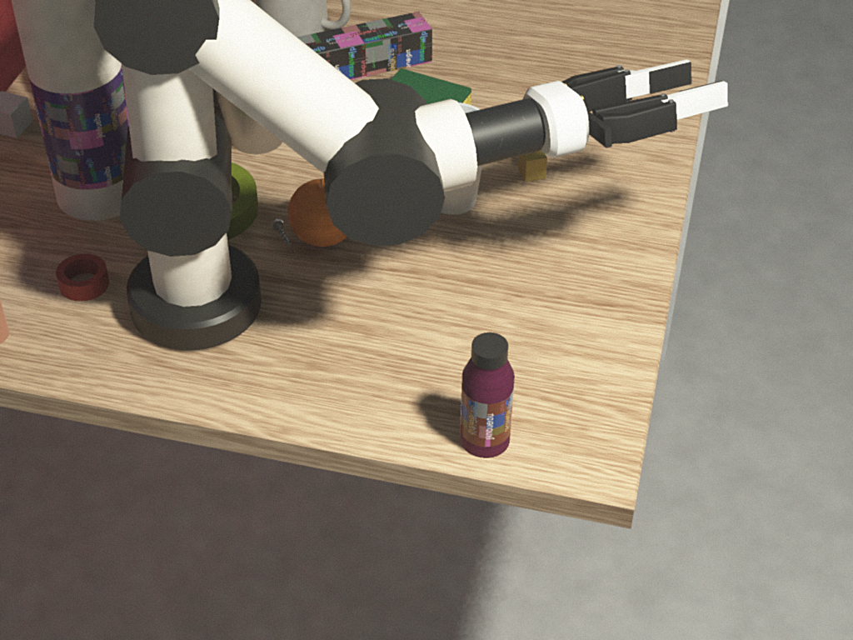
Operator: Give your best guess for how wide the roll of tape at x=82, y=287 is. (in m)
Robot: approx. 0.05 meters
Operator: The roll of tape at x=82, y=287 and the box at x=375, y=45: which one is nearer to the camera?
Robot: the roll of tape
Operator: How far apart, point to point, are the bolt at x=278, y=227 and the roll of tape at x=82, y=287 in m?
Robot: approx. 0.20 meters
